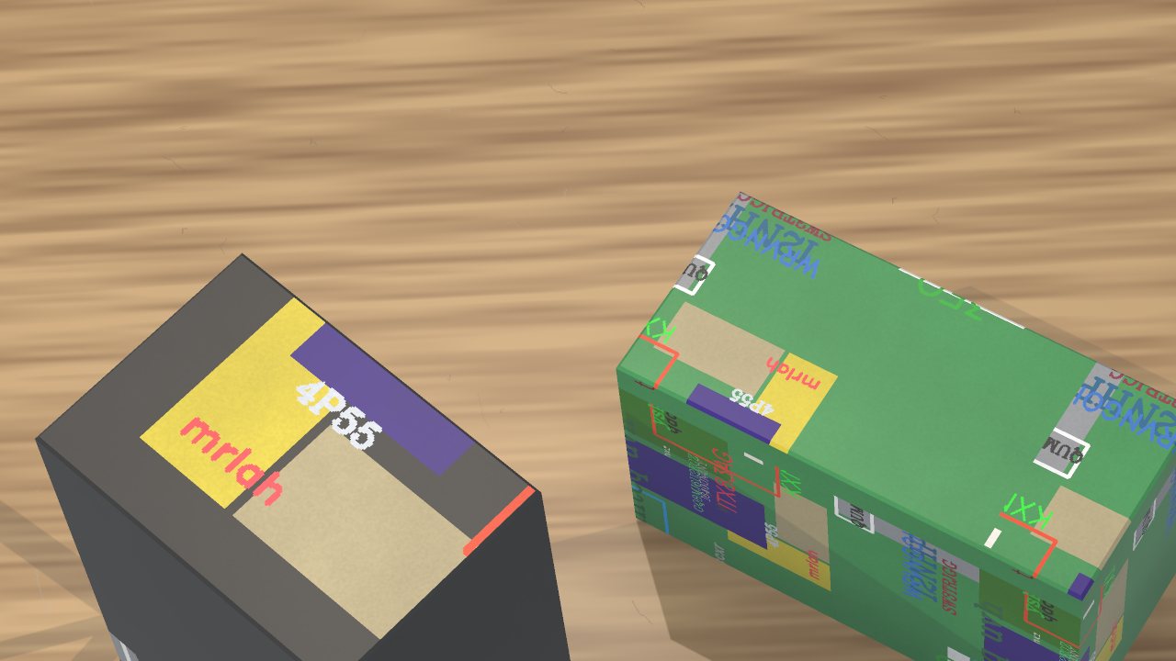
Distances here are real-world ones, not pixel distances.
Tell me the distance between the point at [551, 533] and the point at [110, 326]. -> Estimated: 133 mm.
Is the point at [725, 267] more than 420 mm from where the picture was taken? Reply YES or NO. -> YES
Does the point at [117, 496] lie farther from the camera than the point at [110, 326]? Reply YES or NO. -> NO
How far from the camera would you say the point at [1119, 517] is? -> I'd estimate 926 mm.
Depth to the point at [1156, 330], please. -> The point at [1156, 330] sits about 1038 mm away.
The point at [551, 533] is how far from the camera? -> It's 1020 mm away.
